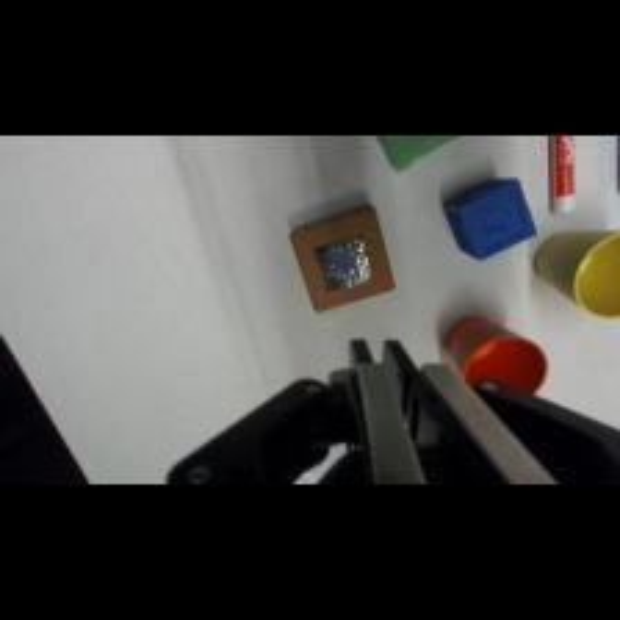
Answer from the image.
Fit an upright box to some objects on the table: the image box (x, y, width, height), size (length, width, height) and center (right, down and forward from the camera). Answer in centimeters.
1. blue block: [443, 180, 94, 80]; [6.4, 6.3, 4.9]; [17.4, -9.2, 33.9] cm

